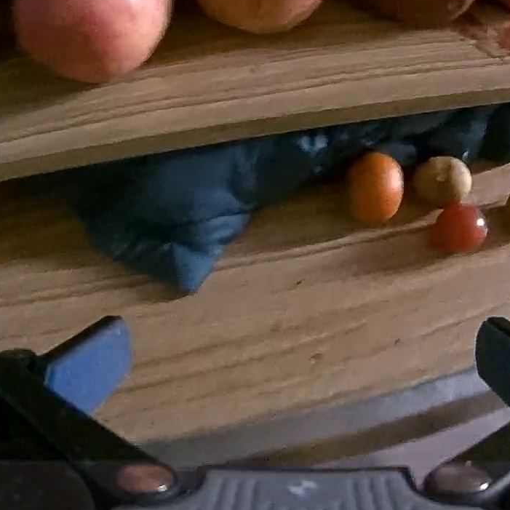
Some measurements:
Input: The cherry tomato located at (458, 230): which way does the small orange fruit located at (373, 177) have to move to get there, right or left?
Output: right
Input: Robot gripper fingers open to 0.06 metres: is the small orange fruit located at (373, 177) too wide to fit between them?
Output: no
